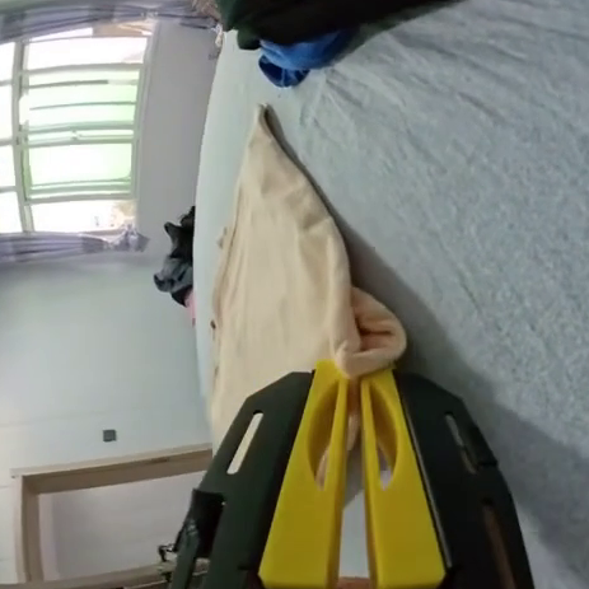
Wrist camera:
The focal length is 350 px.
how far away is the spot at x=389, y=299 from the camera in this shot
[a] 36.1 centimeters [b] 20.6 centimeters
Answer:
b
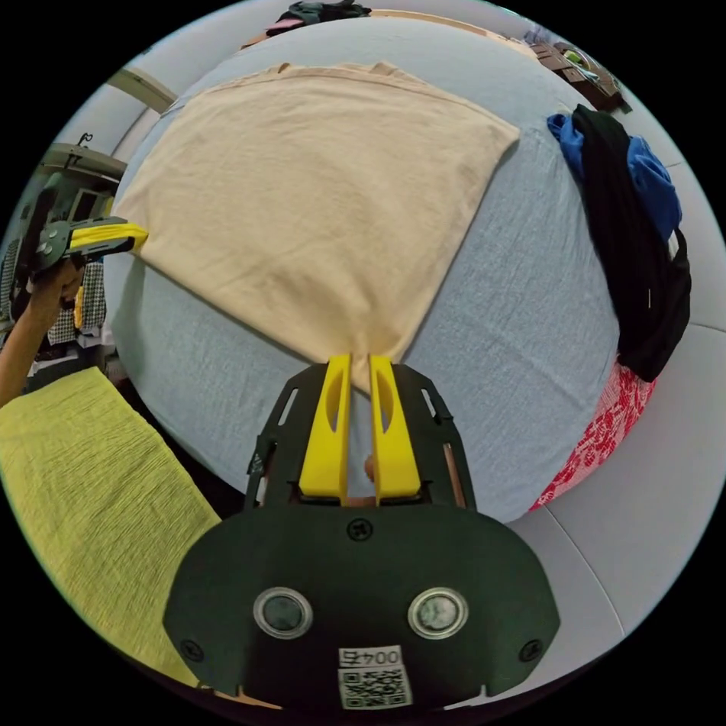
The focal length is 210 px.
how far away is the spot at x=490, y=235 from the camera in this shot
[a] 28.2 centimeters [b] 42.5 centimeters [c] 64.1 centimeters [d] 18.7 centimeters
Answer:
d
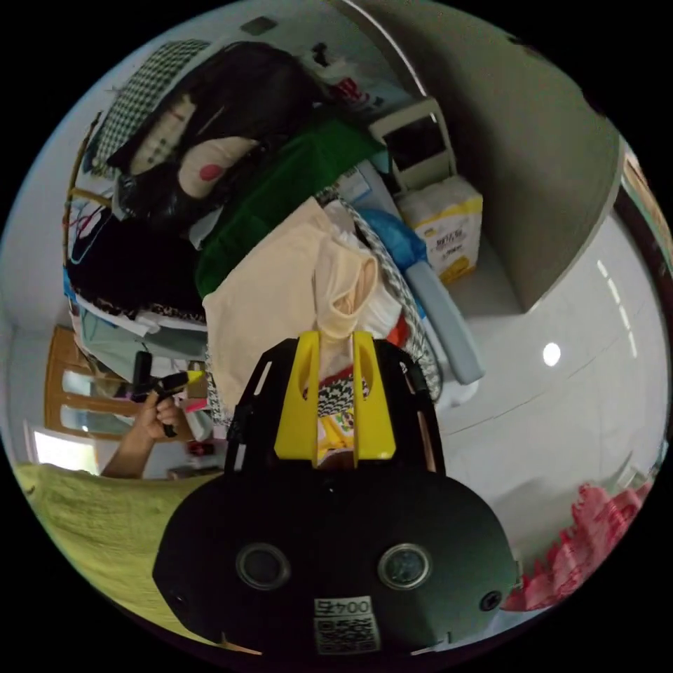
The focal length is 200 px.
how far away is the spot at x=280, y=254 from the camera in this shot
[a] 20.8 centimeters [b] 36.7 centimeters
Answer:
b
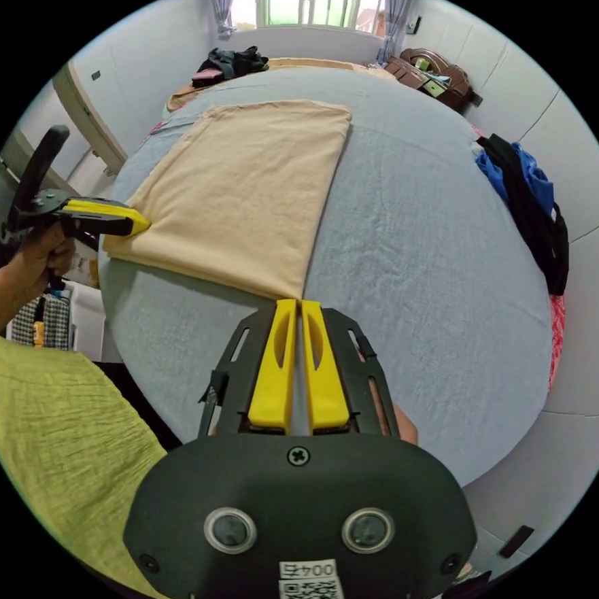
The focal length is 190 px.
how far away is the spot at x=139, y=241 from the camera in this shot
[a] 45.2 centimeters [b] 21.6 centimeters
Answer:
b
